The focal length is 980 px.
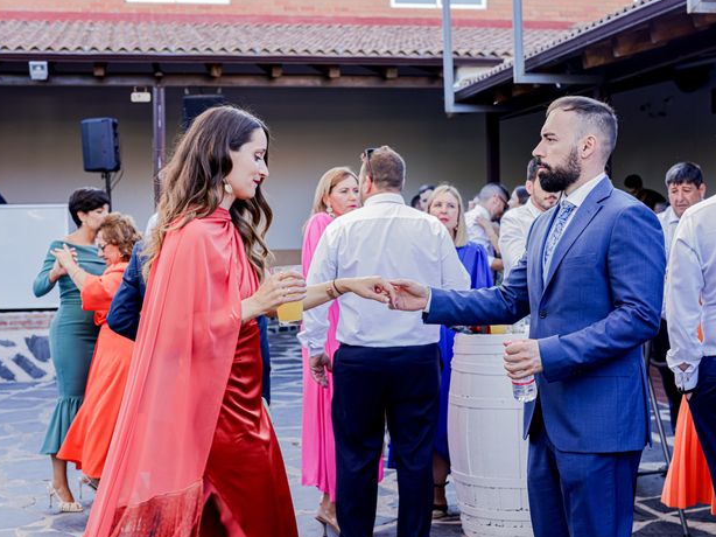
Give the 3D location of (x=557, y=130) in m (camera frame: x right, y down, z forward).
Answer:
(0.63, -0.44, 3.11)

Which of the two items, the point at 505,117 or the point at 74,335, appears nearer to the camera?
the point at 74,335

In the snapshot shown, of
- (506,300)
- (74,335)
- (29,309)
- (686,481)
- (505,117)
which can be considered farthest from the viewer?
(505,117)

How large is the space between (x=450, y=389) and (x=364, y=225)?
0.95 m

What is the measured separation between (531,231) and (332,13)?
15.4m

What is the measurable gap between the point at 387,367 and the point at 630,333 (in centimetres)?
178

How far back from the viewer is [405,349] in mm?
4536

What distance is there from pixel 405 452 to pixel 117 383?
1896 mm

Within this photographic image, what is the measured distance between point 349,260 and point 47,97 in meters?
12.7

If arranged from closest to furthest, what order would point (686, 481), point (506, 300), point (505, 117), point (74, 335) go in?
point (506, 300)
point (686, 481)
point (74, 335)
point (505, 117)

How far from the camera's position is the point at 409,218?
15.2 feet

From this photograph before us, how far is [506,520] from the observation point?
186 inches

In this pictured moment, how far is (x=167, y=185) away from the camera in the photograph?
317 centimetres

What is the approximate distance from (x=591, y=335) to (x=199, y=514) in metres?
1.27

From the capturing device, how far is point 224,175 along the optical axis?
10.3ft

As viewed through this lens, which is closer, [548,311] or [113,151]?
[548,311]

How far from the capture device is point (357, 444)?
181 inches

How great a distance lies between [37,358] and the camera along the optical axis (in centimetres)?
1130

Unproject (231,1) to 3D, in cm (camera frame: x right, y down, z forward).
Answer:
(-228, -481, 1771)

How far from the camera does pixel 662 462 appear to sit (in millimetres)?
6411

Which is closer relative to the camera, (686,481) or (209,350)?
(209,350)

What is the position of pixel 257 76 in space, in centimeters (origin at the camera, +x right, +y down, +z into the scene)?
(-147, -280, 1435)

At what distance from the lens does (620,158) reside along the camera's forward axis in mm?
16580
